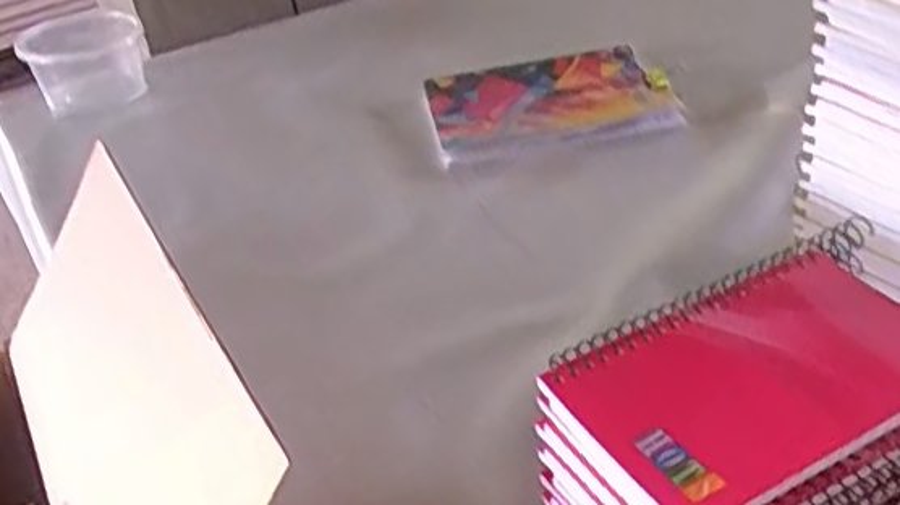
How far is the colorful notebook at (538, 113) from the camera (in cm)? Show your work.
Edge pixels: (433, 125), (669, 83)
Physical size: about 20.3 cm
Size in pixels = sqrt((669 - 433)^2 + (125 - 83)^2) = 240 px
Focal length: about 950 px
Depth = focal length * physical size / size in pixels = 950 * 20.3 / 240 = 80.4 cm
